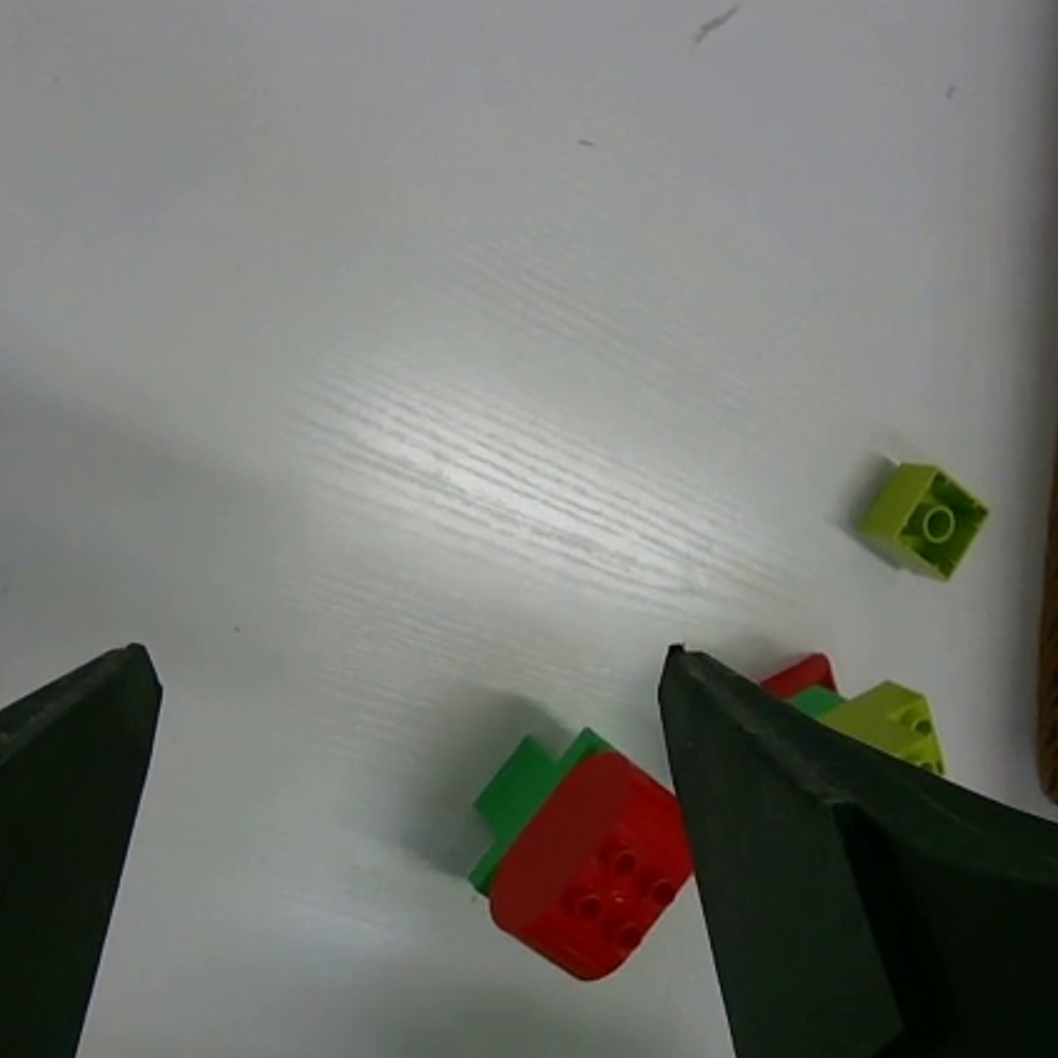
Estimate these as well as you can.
Looking at the small red cube at (599, 864), how wide is it in mm? Roughly is fine. Don't use digits.
Fifty-nine millimetres.
how far away is the small red cube at (599, 864) from the camera in this shot
In mm, please. Roughly is fine. Don't use digits.
Two hundred seventy-six millimetres.
